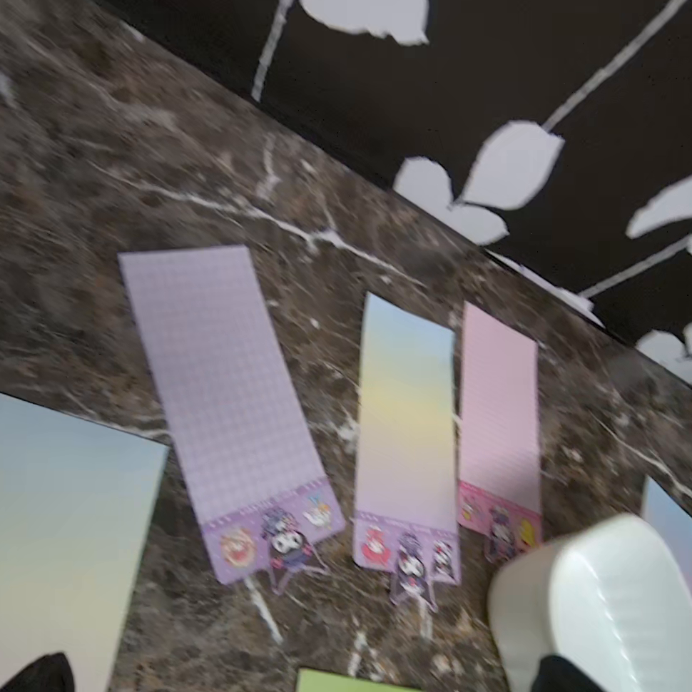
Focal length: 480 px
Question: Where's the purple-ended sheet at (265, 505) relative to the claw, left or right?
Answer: left

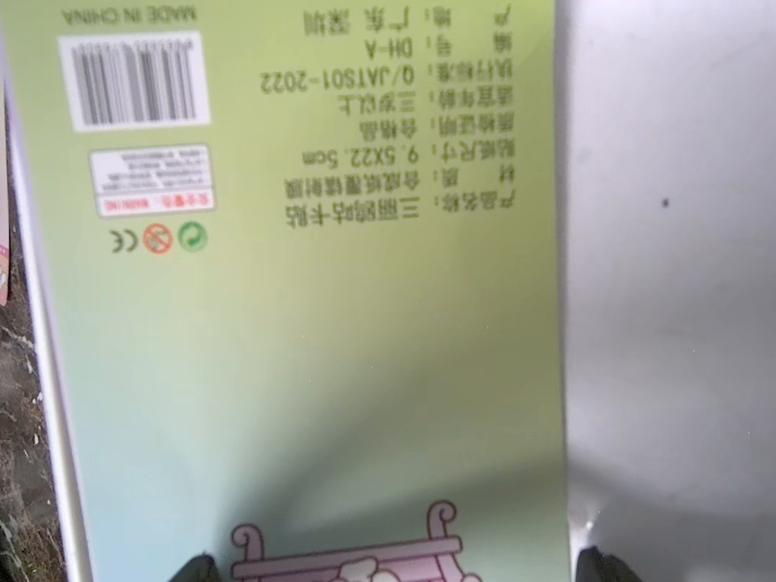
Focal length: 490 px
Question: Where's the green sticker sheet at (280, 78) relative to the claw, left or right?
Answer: left

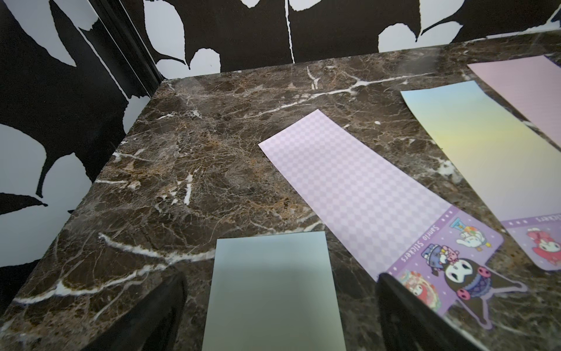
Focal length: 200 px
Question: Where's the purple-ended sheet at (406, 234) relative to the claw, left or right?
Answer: right

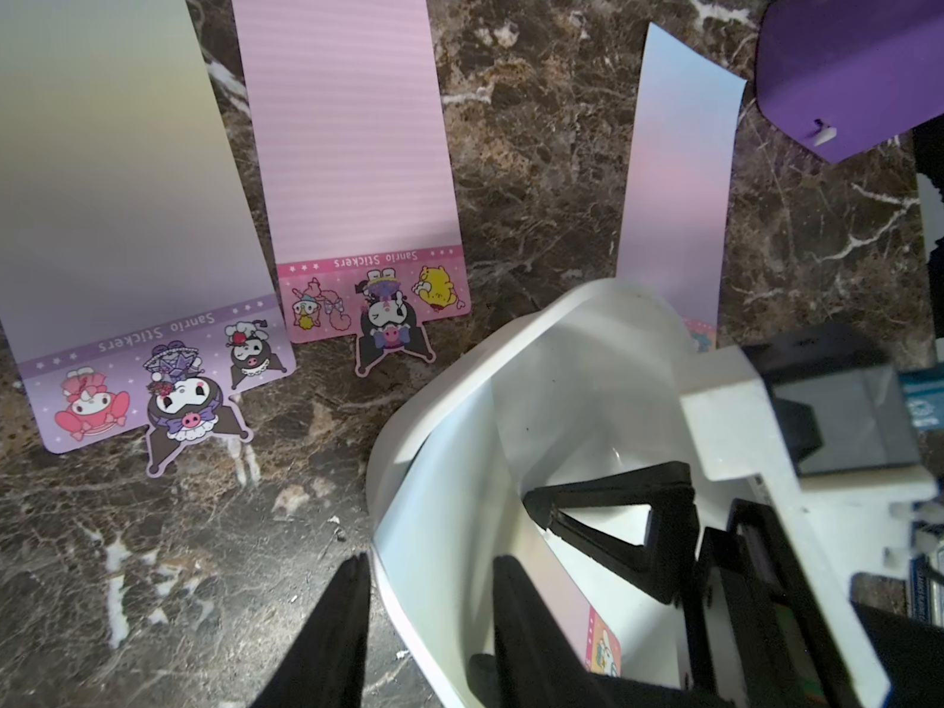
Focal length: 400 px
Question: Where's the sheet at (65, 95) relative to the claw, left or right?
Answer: left

